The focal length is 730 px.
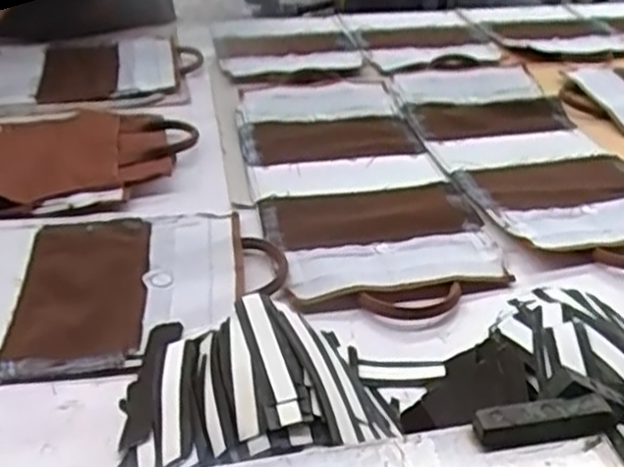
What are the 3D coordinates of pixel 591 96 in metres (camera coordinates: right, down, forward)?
(0.425, -0.209, 1.097)

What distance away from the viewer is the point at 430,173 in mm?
928

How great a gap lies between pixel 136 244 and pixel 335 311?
0.229 m

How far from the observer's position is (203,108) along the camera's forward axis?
3.361 ft

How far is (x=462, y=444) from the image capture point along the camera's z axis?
0.410m

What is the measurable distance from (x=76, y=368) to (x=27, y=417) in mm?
57

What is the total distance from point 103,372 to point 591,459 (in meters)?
0.402

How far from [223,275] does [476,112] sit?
55.3cm

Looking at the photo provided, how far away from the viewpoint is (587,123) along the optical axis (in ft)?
3.417

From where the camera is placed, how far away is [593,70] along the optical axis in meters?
1.187

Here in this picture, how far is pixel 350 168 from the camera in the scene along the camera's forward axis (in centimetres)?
93.4

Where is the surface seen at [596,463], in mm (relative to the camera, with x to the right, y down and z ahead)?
(158, 127, 398)

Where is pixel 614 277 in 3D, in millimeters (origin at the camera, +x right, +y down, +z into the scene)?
(311, 45, 739)

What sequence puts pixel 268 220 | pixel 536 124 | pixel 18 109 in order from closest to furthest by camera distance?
pixel 268 220, pixel 18 109, pixel 536 124

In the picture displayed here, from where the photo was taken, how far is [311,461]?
40.1cm

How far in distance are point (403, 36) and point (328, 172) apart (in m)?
0.472

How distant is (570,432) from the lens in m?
0.412

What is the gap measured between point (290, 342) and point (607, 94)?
2.513ft

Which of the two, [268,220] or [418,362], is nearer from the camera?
[418,362]

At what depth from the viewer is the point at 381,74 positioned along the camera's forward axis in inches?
45.67

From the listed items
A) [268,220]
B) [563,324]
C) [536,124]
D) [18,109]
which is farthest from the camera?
[536,124]
